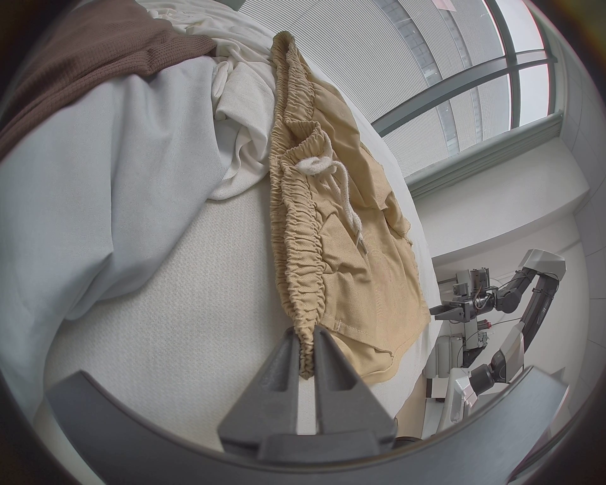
depth of the surface at (281, 275) = 9.5 centimetres
depth of the surface at (237, 119) = 8.9 centimetres
further back: the surface at (230, 365) or the surface at (348, 242) = the surface at (348, 242)
farther from camera (the surface at (362, 308) vs the surface at (190, 162)) = the surface at (362, 308)
depth of the surface at (173, 274) = 7.0 centimetres
